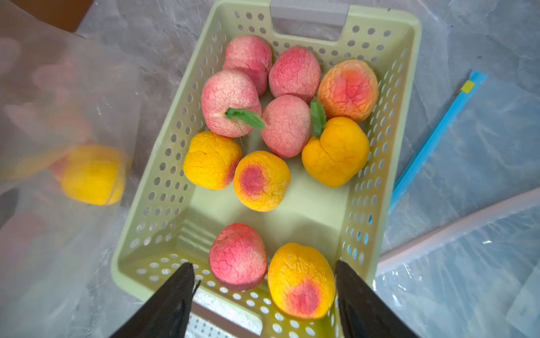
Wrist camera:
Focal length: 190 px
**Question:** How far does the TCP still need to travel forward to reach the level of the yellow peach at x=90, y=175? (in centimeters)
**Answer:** 11.6 centimeters

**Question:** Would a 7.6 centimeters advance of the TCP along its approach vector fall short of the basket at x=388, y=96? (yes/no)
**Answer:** Yes

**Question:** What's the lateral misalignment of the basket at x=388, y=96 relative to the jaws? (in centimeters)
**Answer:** 12.2 centimeters to the right

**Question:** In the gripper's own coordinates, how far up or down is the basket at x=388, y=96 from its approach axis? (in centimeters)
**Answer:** 6.1 centimeters up

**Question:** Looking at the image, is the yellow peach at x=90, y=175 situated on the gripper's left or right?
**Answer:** Left

